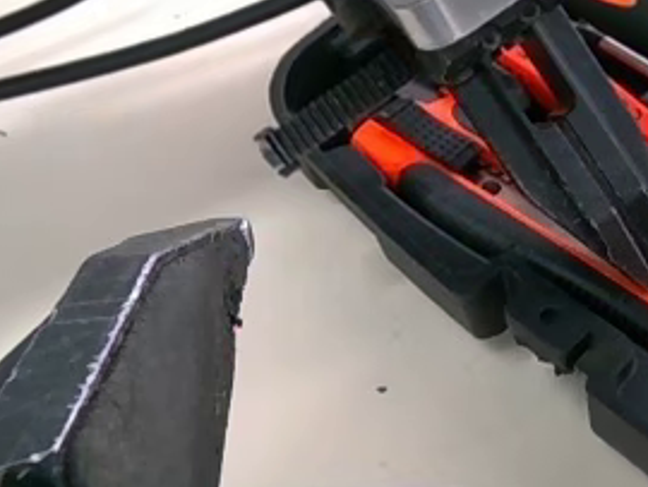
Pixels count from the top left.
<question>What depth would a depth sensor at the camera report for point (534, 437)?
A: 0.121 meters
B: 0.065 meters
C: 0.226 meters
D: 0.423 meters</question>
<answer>C</answer>
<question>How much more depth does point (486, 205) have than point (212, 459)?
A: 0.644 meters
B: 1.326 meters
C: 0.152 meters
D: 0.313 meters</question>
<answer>C</answer>
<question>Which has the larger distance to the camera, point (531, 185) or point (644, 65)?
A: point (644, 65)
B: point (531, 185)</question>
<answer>A</answer>
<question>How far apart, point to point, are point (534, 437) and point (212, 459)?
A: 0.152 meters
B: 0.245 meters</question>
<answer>A</answer>
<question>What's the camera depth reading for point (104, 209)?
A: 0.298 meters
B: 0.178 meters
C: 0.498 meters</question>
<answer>A</answer>
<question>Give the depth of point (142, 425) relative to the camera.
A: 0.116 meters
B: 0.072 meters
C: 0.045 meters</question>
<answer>B</answer>
